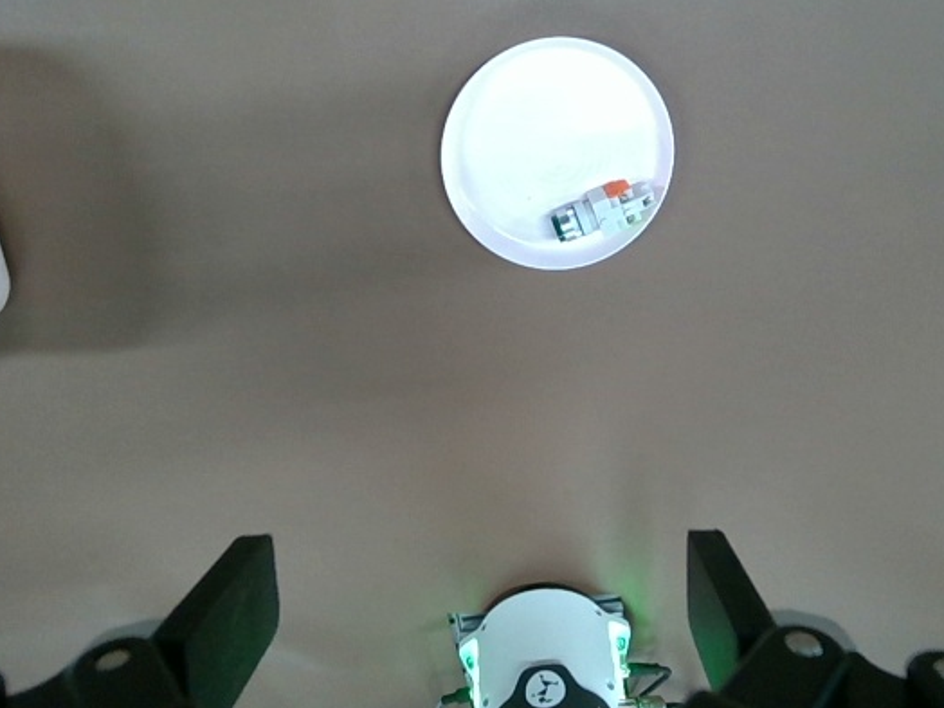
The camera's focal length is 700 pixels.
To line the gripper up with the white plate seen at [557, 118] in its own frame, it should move 1.5 inches right and 5.9 inches up.
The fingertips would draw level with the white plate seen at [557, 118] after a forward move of 16.1 inches.
